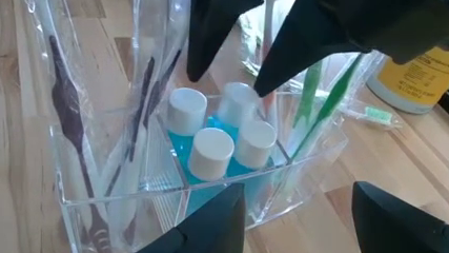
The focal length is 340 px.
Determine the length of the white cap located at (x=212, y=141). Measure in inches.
about 1.2 inches

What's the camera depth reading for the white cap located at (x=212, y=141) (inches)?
about 7.3 inches

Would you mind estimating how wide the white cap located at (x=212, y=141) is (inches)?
about 0.8 inches

